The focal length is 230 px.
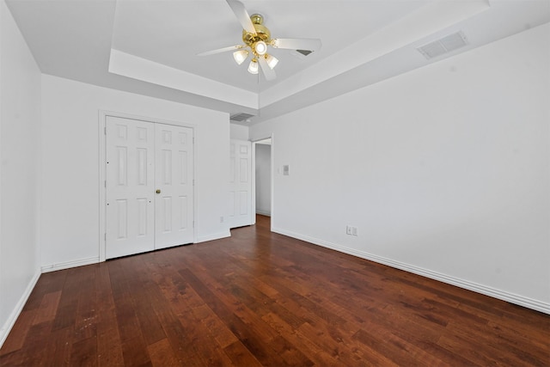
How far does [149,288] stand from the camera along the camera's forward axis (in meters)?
2.52

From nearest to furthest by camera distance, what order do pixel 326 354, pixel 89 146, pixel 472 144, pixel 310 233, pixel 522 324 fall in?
pixel 326 354 < pixel 522 324 < pixel 472 144 < pixel 89 146 < pixel 310 233

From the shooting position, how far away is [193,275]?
285 centimetres

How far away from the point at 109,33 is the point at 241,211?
4.05m

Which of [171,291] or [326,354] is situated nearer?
[326,354]

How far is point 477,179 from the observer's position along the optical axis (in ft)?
7.93

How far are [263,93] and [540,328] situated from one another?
436 centimetres

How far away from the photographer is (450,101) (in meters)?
2.58

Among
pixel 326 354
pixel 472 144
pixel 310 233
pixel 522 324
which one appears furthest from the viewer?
pixel 310 233

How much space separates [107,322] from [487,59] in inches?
168

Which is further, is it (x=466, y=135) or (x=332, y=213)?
(x=332, y=213)

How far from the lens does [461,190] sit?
252 cm

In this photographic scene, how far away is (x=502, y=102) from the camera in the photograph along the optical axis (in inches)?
89.0

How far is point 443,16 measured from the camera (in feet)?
6.77

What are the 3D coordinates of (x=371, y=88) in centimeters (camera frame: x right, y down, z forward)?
(136, -134, 329)

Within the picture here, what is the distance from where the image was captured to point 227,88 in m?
3.94

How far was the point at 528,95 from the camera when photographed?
213cm

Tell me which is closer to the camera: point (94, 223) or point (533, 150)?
point (533, 150)

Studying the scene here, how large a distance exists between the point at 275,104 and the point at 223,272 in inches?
112

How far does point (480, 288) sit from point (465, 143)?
1.51 metres

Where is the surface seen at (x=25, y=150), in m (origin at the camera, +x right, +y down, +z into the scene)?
(-2.45, -0.32, 2.29)

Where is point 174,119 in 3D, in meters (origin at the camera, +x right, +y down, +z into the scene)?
(-1.71, -1.09, 3.95)

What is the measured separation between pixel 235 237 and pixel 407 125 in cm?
347
